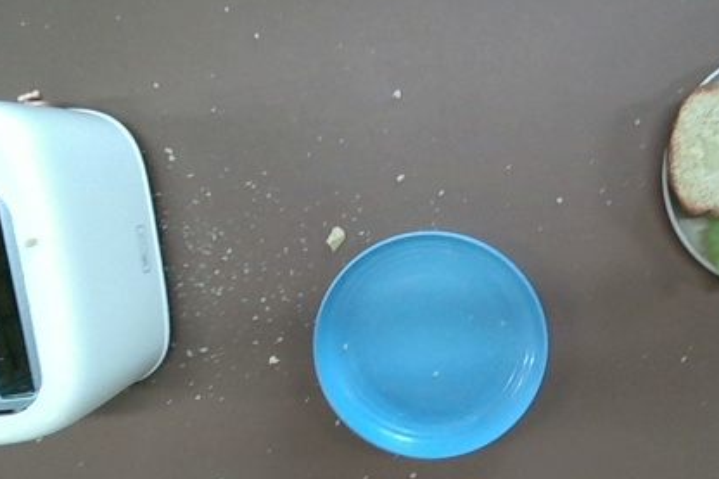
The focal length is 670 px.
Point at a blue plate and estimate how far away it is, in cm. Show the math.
Position in the image: (429, 334)
Edge pixels: (315, 344), (547, 344)
Size in pixels = 547 - 315 = 232 px
True size ≈ 19.8 cm
Depth = focal length × true size / size in pixels = 670 × 19.8 / 232 = 57.2 cm
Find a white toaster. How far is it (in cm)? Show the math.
Position in the image: (23, 305)
Edge pixels: (24, 104), (24, 440)
Size in pixels = 440 - 104 = 336 px
True size ≈ 21.4 cm
Depth = focal length × true size / size in pixels = 670 × 21.4 / 336 = 42.7 cm
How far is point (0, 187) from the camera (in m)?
0.405
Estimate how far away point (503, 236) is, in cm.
58.0
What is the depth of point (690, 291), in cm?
59.1
